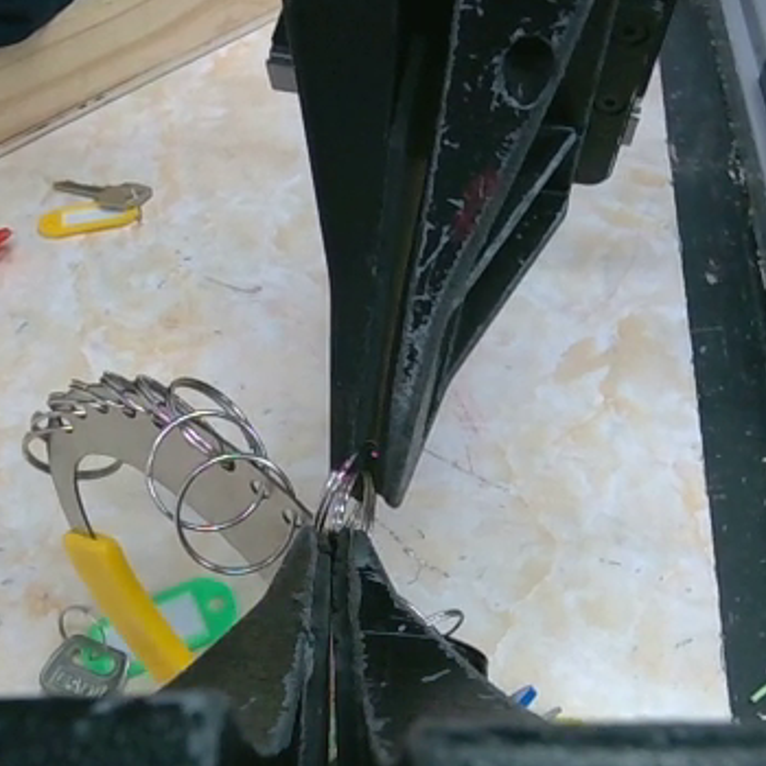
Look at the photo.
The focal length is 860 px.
Quick one: is the yellow tag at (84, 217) right or left of the gripper in the frame? -> left
The key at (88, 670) to the right of the gripper? Answer yes or no. -> No.
The key stays put; to reach it, must the yellow tag move farther from the camera or closer to it? -> closer
To reach the yellow tag in this image, which way should the key go vertically? -> up
